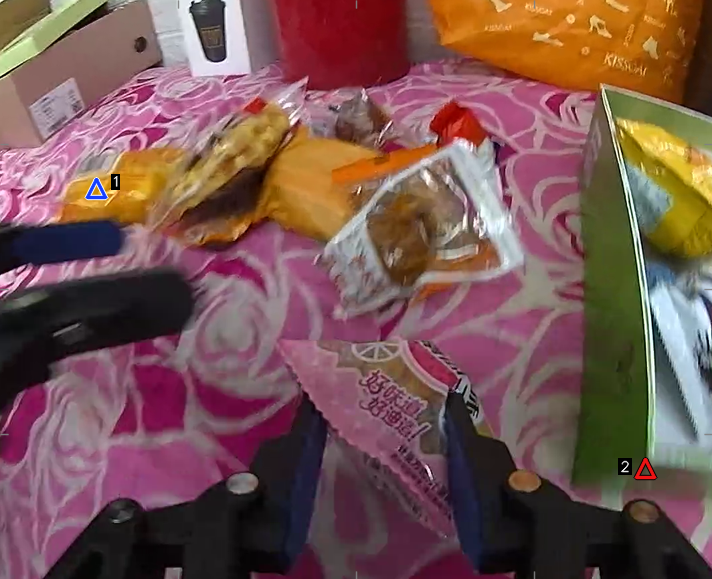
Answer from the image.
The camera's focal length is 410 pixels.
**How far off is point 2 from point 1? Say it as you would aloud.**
Thirty-three centimetres

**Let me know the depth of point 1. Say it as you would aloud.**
Twenty-four centimetres

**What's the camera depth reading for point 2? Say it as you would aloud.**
Nine centimetres

